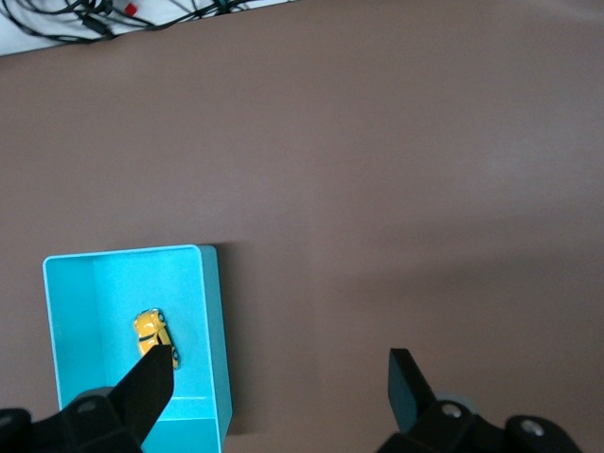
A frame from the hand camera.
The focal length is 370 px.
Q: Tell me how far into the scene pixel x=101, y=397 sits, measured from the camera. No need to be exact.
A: ~11 cm
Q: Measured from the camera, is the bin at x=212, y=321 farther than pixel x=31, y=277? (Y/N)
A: N
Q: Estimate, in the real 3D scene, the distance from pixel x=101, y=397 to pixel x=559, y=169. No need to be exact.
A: ~68 cm
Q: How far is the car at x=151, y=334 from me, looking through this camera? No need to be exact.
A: ~62 cm
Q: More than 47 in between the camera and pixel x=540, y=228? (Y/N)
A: N
